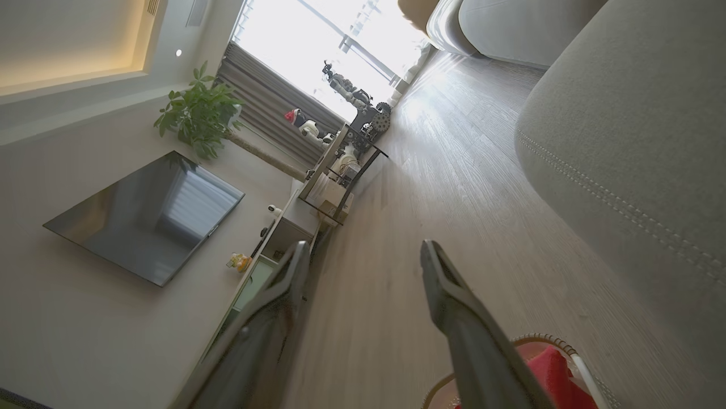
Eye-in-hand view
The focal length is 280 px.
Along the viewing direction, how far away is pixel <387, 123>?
I'd estimate 10.8 feet.

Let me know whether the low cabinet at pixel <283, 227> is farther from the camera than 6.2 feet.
Yep

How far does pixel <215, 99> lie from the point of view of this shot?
It's 11.1 feet away.

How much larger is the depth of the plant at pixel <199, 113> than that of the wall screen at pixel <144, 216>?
3.9 feet more distance.

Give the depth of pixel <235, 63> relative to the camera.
About 12.3 feet from the camera.

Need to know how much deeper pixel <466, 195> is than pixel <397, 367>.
It's 0.7 feet farther away.

